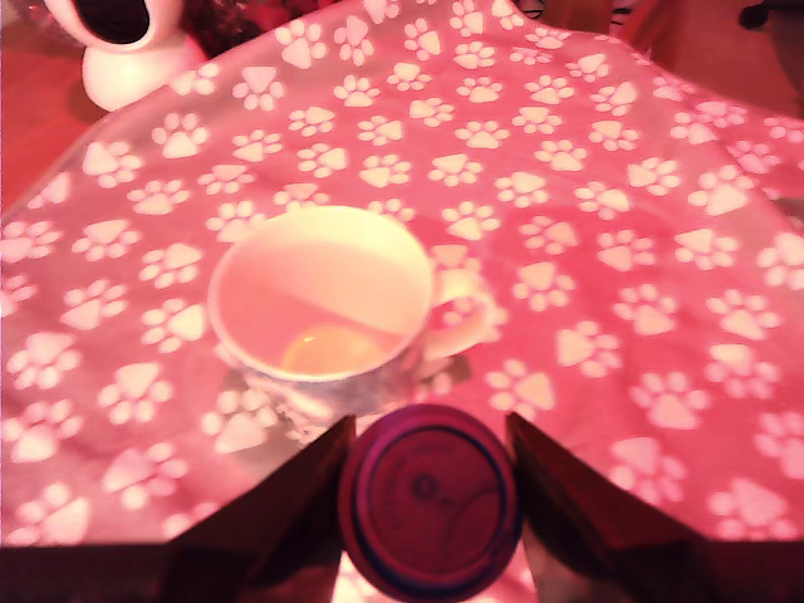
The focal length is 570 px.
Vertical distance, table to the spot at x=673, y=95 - 1.8 cm.
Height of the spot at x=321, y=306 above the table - 2.4 cm.
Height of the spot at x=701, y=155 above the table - 1.6 cm.
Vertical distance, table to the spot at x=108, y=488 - 0.0 cm.
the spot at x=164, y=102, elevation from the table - 2.9 cm.
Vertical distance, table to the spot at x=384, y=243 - 6.8 cm.
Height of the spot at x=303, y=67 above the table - 2.3 cm.
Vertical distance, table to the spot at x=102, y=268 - 0.0 cm.
